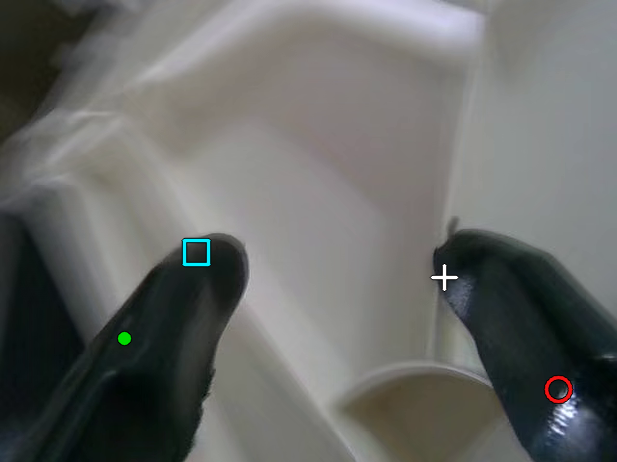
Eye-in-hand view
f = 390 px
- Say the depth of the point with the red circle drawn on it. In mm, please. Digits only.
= 61
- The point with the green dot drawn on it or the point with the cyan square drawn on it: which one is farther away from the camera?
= point with the cyan square drawn on it
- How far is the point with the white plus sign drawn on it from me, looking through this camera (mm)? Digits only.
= 98
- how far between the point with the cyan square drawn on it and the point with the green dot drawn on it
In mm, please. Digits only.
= 26
